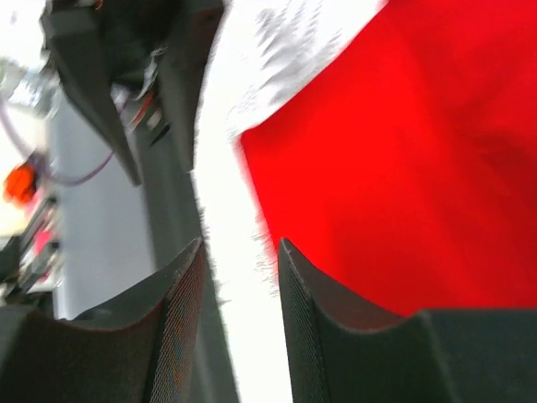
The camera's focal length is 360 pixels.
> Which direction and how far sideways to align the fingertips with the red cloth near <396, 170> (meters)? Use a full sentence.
Lining my fingers up with the red cloth near <396, 170> takes a sideways move of 0.103 m to the right.
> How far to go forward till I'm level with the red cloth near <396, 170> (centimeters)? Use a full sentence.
The forward offset of the red cloth near <396, 170> from the gripper's fingertips along the gripper's pointing direction is 9.1 cm.
